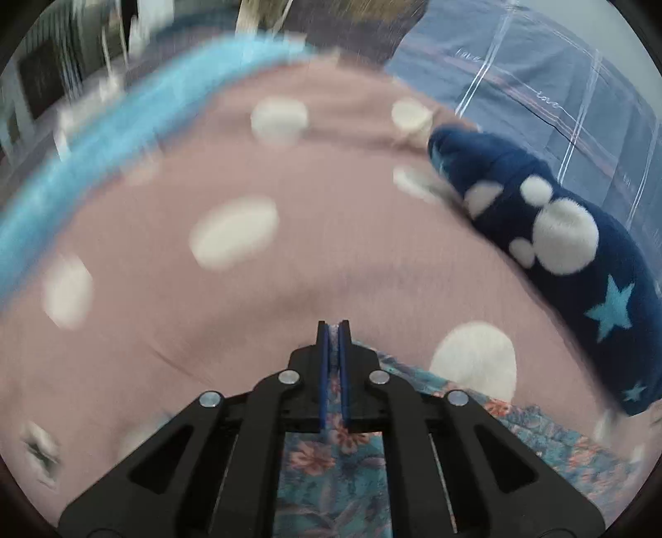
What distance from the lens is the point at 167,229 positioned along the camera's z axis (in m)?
0.18

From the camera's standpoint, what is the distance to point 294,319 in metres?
0.14

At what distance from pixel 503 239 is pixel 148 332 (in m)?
0.28

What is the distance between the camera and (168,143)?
0.24m

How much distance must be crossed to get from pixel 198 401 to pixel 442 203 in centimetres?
23.1

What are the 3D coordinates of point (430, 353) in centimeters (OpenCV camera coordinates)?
(5.6, 5.2, 12.9)

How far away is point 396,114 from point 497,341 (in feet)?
1.05

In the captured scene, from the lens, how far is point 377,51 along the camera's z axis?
51.9 cm

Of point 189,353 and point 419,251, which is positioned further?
point 419,251

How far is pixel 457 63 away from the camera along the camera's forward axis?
0.45m

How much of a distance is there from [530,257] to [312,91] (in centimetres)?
33.0

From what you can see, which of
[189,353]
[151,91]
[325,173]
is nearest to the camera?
[189,353]

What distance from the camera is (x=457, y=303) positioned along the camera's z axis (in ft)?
0.49

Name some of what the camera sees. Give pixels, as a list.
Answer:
- bright blue strip [103, 123]
- blue-grey plaid sheet [558, 83]

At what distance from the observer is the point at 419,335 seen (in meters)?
0.14

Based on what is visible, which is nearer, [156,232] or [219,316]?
[219,316]

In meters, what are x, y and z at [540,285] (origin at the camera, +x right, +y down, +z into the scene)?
(0.178, 0.020, 0.161)

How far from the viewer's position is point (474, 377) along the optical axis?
118 millimetres
